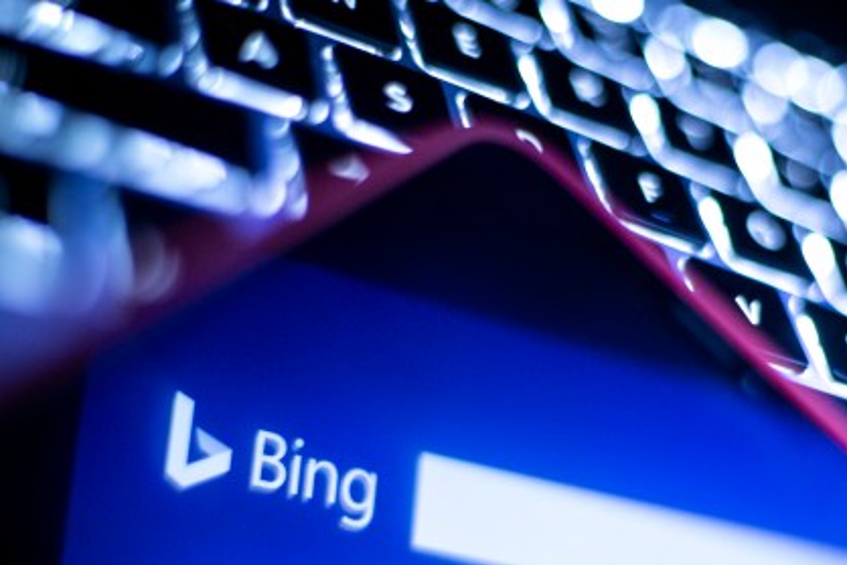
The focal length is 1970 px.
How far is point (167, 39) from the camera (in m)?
0.172
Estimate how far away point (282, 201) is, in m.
0.169
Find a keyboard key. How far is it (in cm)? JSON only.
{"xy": [752, 308], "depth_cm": 19.3}
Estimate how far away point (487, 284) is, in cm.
17.7
